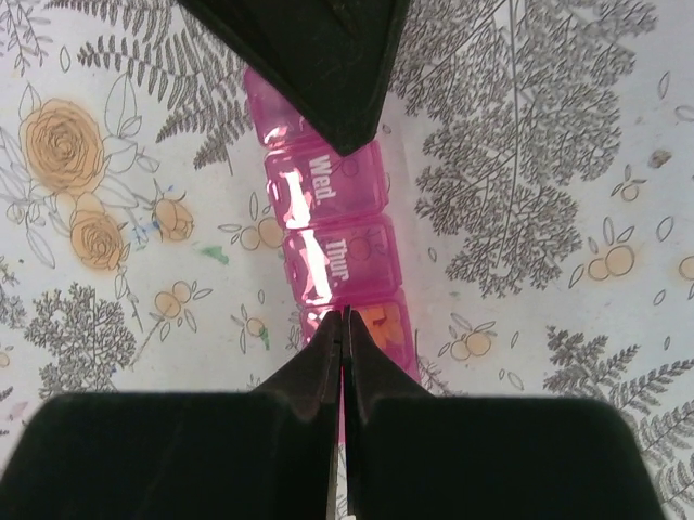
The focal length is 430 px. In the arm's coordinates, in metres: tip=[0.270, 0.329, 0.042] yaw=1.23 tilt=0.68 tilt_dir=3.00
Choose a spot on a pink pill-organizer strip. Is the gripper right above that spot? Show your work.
Pink pill-organizer strip: at (329, 197)
Going straight down, the gripper lands at: (354, 298)
Gap right in the image ≈ -0.005 m
Gap up in the image ≈ 0.042 m
Image right, in the arm's axes = (cos(yaw), sin(yaw)) = (cos(1.23), sin(1.23)) = (0.334, 0.942)
Image up, in the arm's axes = (-sin(yaw), cos(yaw)) = (-0.942, 0.334)
Move = gap right × image right + gap up × image up = -0.005 × (0.334, 0.942) + 0.042 × (-0.942, 0.334) = (-0.041, 0.009) m
New position = tip + move = (0.270, 0.329) + (-0.041, 0.009) = (0.229, 0.338) m
Length of the move = √((-0.041)² + 0.009²) = 0.042 m
Lined up (within 0.02 m)? 0.042 ≥ 0.02, so no
